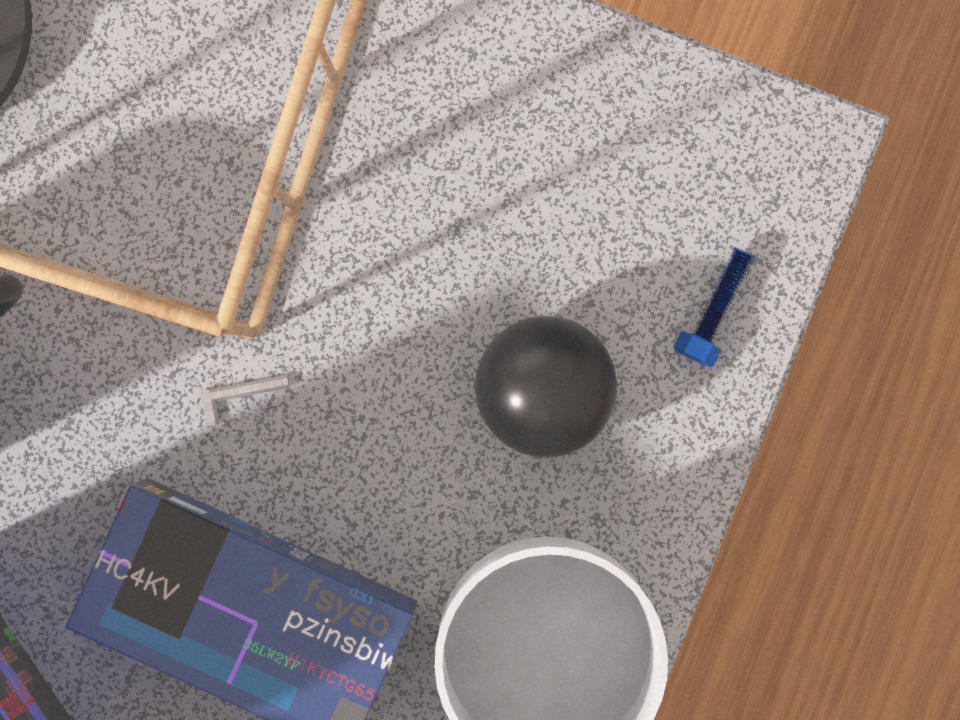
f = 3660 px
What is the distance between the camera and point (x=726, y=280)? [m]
1.5m

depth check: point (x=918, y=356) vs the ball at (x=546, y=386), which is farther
Point (x=918, y=356)

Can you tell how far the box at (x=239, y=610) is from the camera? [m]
1.4m

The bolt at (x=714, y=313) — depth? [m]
1.5m

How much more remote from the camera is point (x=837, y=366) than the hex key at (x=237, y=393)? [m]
0.9m

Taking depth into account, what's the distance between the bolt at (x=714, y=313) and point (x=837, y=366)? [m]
0.9m

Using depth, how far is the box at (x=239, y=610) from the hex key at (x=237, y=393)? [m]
0.1m

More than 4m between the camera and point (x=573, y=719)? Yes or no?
No

